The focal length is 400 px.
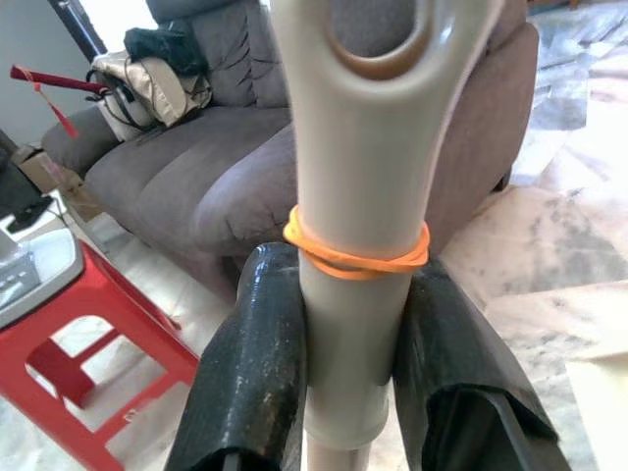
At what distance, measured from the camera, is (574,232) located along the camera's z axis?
1.023m

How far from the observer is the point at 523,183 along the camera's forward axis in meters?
1.230

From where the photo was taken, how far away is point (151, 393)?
0.977 meters

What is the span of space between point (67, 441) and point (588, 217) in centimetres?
136.4

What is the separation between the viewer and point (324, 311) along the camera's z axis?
0.071m

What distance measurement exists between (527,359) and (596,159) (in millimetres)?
741

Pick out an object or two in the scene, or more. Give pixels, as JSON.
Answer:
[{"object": "orange rubber band", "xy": [369, 264]}, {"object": "red stool", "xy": [88, 343]}]

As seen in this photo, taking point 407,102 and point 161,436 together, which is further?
point 161,436

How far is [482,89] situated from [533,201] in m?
0.447

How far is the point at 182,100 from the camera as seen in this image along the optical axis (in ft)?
4.470

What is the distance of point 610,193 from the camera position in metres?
1.078

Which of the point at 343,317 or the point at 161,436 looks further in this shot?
the point at 161,436

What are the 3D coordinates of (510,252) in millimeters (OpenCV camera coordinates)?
(501, 52, 1041)

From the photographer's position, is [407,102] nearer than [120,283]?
Yes

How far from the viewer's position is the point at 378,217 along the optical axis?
2.47 inches

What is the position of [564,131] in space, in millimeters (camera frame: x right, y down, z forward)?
(845, -344, 1370)

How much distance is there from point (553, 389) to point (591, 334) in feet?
0.495

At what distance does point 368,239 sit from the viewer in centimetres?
6.1
